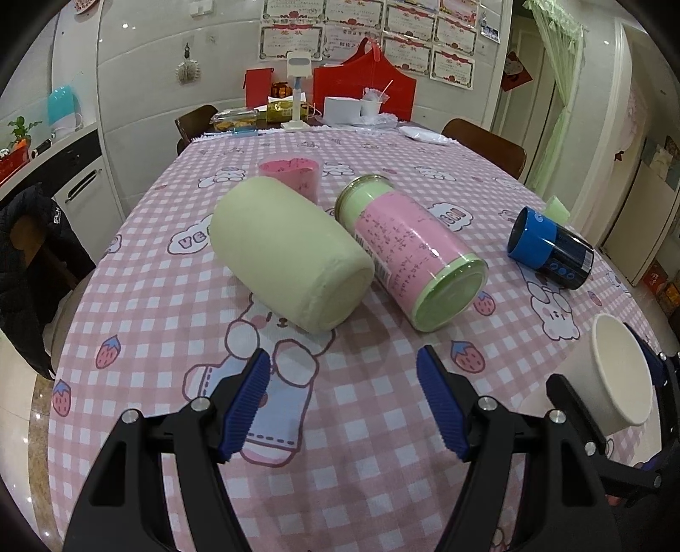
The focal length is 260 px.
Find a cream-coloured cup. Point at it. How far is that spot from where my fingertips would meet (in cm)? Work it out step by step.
Where the fingertips would meet: at (342, 352), depth: about 13.1 cm
Cream-coloured cup: at (289, 252), depth: about 14.2 cm
Forward = object depth - fingertip depth = 14.2 - 13.1 = 1.1 cm
Right of the fingertips: about -2.9 cm
Down from the fingertips: about -5.2 cm
Total distance = sqrt(forward^2 + right^2 + down^2) = sqrt(1.1^2 + (-2.9)^2 + (-5.2)^2) = 6.1 cm
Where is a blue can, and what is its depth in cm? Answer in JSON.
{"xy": [539, 244], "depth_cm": 22.9}
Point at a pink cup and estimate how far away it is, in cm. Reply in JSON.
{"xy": [301, 173], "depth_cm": 22.4}
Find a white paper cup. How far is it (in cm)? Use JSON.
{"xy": [369, 108], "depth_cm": 72.1}
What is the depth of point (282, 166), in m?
0.235
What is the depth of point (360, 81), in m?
0.787
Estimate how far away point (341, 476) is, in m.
0.114
